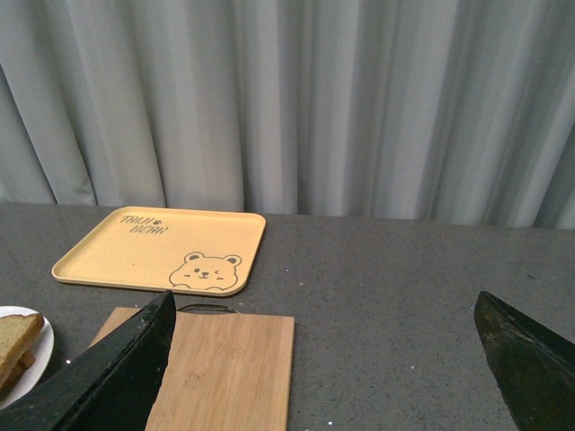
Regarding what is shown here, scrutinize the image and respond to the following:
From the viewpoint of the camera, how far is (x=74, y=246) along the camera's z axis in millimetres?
629

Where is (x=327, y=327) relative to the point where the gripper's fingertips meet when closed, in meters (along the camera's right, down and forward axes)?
(0.043, 0.116, 0.362)

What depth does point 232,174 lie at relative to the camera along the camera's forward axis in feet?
2.279

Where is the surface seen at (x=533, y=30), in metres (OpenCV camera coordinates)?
(0.371, -0.287, 0.536)

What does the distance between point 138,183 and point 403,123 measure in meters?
0.517

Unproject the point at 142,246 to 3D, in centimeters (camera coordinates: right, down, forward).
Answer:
(-25.4, 4.6, 62.4)

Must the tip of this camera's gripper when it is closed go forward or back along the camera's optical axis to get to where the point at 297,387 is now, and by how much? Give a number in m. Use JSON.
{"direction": "forward", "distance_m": 0.288}

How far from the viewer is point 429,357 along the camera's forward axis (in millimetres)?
420

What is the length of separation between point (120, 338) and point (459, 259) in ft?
1.990

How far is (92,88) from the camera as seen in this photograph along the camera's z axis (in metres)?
0.591

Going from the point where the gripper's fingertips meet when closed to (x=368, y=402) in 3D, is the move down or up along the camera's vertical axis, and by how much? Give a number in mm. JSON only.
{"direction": "down", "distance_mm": 170}

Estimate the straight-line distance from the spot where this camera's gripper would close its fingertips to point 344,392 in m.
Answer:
0.331

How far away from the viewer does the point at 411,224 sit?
2.285ft

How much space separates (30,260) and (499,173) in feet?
2.788

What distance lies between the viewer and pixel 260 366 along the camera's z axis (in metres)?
0.389

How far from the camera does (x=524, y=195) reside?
67.8 centimetres

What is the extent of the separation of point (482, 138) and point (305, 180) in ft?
1.085

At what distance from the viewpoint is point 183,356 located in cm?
40.4

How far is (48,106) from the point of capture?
638mm

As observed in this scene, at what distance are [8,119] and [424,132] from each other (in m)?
0.761

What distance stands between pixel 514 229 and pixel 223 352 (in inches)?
22.99

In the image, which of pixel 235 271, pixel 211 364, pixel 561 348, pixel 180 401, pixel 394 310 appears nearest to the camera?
pixel 561 348

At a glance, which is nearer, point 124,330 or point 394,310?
point 124,330

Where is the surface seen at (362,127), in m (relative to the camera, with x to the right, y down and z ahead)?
(0.137, -0.169, 0.655)

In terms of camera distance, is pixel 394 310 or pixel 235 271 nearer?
pixel 394 310

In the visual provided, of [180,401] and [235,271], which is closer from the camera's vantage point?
[180,401]

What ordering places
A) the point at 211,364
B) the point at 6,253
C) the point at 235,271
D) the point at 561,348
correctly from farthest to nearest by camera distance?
the point at 6,253 > the point at 235,271 > the point at 211,364 > the point at 561,348
